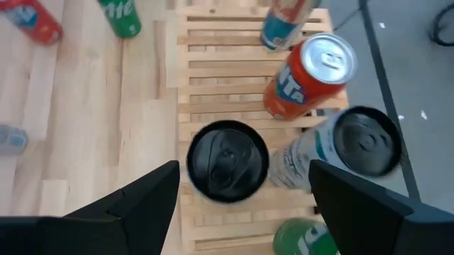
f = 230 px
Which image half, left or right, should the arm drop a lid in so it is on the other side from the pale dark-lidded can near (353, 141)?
left
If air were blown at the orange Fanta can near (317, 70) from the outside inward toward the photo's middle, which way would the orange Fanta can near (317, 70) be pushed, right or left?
left
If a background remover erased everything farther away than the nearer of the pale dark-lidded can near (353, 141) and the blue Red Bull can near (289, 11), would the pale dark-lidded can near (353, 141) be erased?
no
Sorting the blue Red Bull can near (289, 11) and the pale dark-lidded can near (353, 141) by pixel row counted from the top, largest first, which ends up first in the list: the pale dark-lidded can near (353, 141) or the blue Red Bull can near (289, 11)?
the pale dark-lidded can
